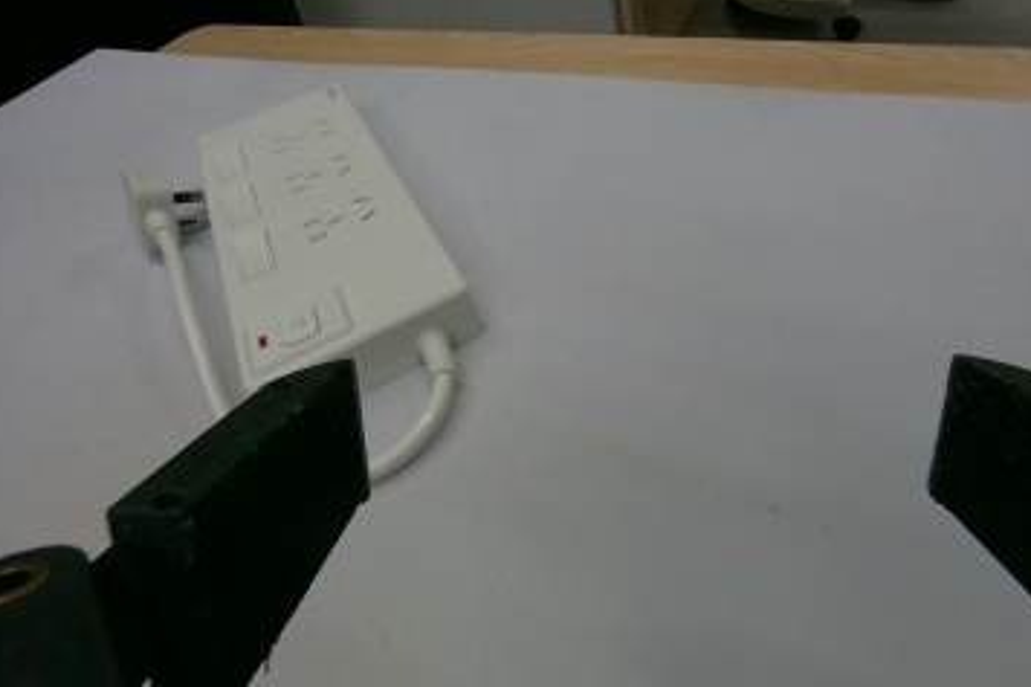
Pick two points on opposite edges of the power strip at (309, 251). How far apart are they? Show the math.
Real size ≈ 8.4 cm
Endpoints: (225, 285), (419, 209)
Size in the image = √((419 - 225)² + (285 - 209)²) = 208 px
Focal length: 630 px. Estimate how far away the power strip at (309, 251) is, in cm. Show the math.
Distance = focal length × real size / size in the image = 630 × 8.4 / 208 = 25.4 cm
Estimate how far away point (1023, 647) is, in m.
0.152
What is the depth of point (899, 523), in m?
0.176
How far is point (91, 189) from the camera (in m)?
0.379
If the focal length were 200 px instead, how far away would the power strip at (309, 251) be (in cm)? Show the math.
Distance = focal length × real size / size in the image = 200 × 8.4 / 208 = 8.1 cm
